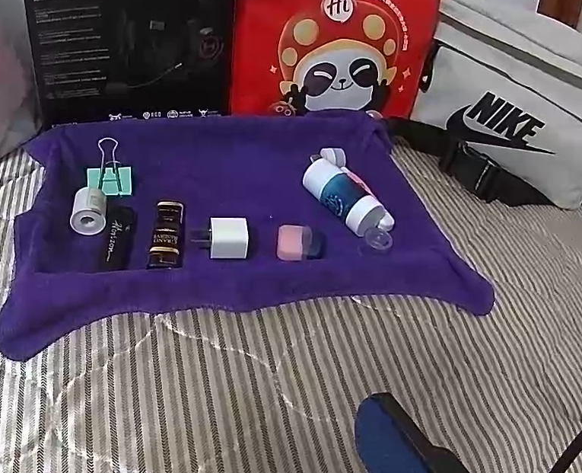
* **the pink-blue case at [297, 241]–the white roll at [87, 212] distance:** 17 centimetres
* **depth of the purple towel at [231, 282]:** 32 centimetres
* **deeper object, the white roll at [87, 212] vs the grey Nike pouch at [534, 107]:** the grey Nike pouch
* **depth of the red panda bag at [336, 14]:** 45 centimetres
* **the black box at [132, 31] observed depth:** 41 centimetres
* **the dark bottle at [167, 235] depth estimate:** 36 centimetres
